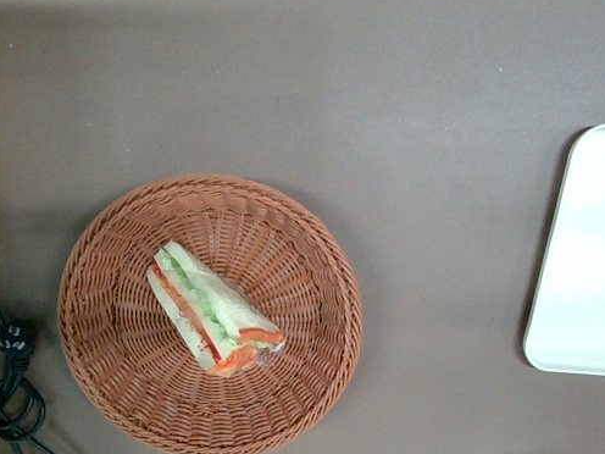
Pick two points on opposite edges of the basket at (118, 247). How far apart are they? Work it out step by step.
Actual span ≈ 28.9 cm
Edges: (59, 316), (360, 316)
Apparent span = 360 - 59 = 301 px
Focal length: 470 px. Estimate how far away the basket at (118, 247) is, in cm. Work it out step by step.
Distance = focal length * actual span / apparent span = 470 * 28.9 / 301 = 45.1 cm
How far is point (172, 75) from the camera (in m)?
0.450
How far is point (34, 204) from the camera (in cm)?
47.8
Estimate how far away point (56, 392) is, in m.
0.532
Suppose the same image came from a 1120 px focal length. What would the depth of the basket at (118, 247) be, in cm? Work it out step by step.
Distance = focal length * actual span / apparent span = 1120 * 28.9 / 301 = 107.5 cm
